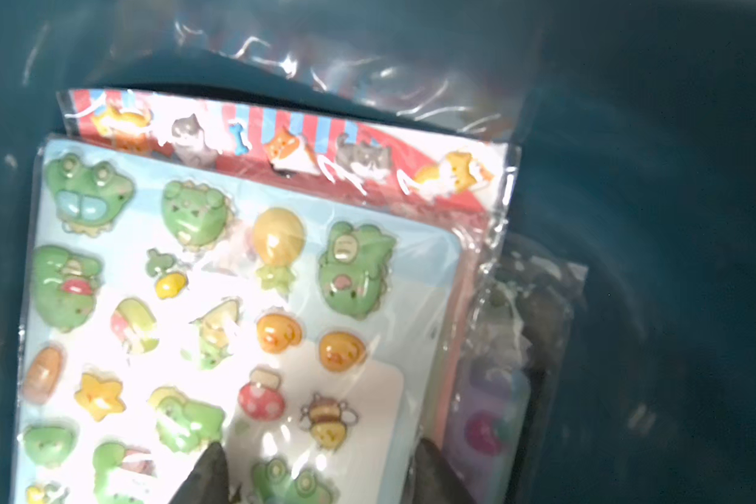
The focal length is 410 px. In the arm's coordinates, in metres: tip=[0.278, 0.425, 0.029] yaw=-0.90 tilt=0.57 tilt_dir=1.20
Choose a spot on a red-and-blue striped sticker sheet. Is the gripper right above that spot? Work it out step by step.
Red-and-blue striped sticker sheet: pixel (300, 139)
Where the gripper would land: (328, 466)
Gap right in the picture: about -0.002 m
Gap up in the picture: about 0.069 m
Picture right, in the arm's axes = (cos(yaw), sin(yaw)) = (cos(-0.90), sin(-0.90)) = (0.622, -0.783)
Picture up, in the arm's axes = (-sin(yaw), cos(yaw)) = (0.783, 0.622)
Move = gap right * picture right + gap up * picture up = -0.002 * (0.622, -0.783) + 0.069 * (0.783, 0.622) = (0.053, 0.044) m
New position = tip + move = (0.278, 0.425) + (0.053, 0.044) = (0.331, 0.469) m
Length of the move = sqrt(0.053^2 + 0.044^2) = 0.069 m
Lined up (within 0.02 m)? 0.069 >= 0.02, so no
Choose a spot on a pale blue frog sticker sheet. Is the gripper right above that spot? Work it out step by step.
Pale blue frog sticker sheet: pixel (206, 316)
Where the gripper would land: (328, 466)
Gap right in the picture: about -0.025 m
Gap up in the picture: about 0.034 m
Picture right, in the arm's axes = (cos(yaw), sin(yaw)) = (cos(-0.90), sin(-0.90)) = (0.622, -0.783)
Picture up, in the arm's axes = (-sin(yaw), cos(yaw)) = (0.783, 0.622)
Move = gap right * picture right + gap up * picture up = -0.025 * (0.622, -0.783) + 0.034 * (0.783, 0.622) = (0.011, 0.041) m
New position = tip + move = (0.278, 0.425) + (0.011, 0.041) = (0.289, 0.466) m
Length of the move = sqrt(0.011^2 + 0.041^2) = 0.042 m
Lined up (within 0.02 m)? 0.042 >= 0.02, so no
